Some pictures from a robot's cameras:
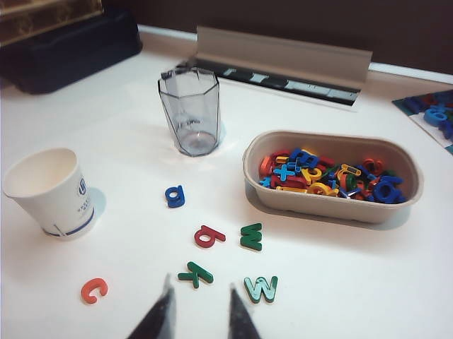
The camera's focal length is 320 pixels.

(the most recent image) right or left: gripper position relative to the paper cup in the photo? right
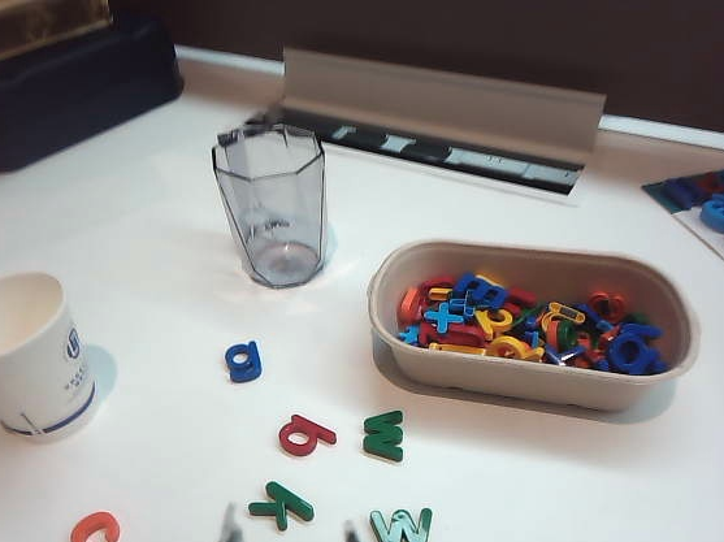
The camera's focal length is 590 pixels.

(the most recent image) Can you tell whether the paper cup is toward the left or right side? left
